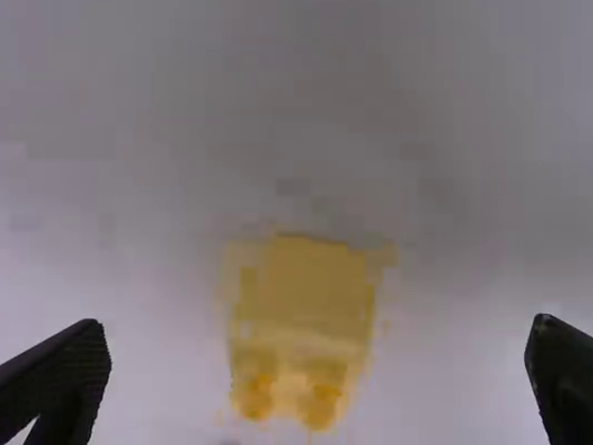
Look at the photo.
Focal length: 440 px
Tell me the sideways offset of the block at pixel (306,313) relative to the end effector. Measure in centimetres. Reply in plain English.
It comes to 0.2 cm to the left.
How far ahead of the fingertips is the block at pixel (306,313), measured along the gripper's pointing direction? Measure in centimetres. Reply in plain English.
Roughly 1.3 cm.
